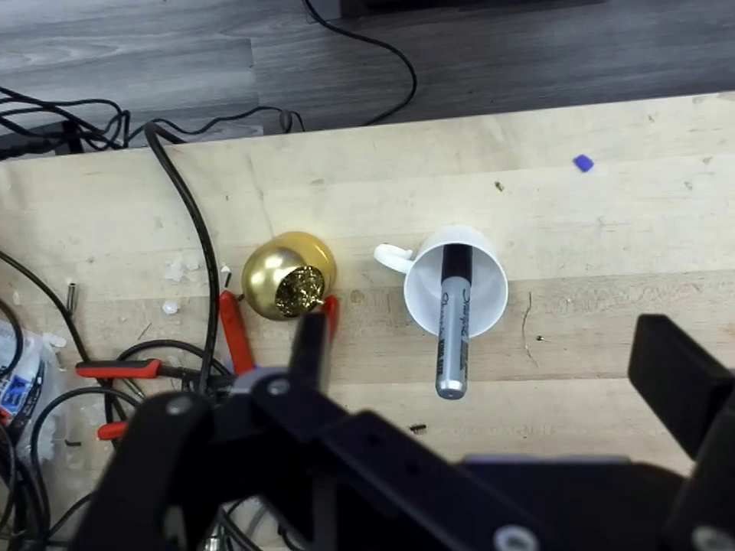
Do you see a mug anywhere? yes
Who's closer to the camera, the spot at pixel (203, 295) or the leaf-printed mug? I don't see a leaf-printed mug.
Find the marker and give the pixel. (453, 329)
